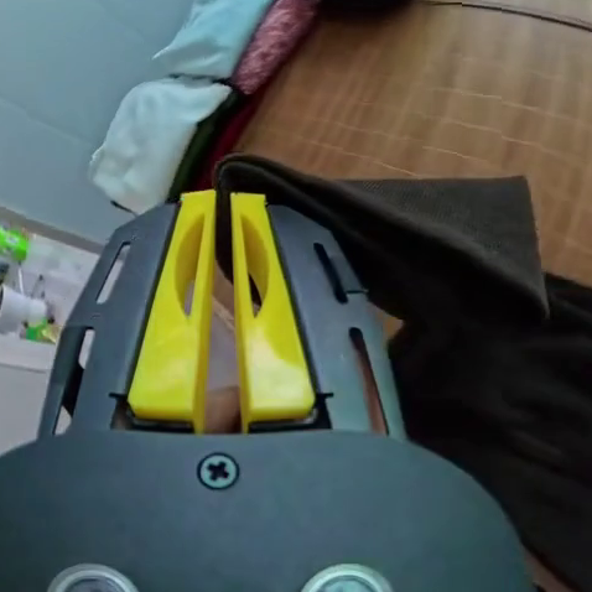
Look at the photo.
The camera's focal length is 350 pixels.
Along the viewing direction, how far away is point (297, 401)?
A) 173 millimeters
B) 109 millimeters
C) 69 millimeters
C) 69 millimeters
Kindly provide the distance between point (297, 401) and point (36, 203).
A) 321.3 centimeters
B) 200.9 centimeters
B) 200.9 centimeters
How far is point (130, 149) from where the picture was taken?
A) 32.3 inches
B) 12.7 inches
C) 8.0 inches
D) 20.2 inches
A) 32.3 inches
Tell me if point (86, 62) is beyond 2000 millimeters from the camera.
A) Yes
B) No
B) No
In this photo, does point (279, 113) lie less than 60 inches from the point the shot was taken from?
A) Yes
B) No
A) Yes
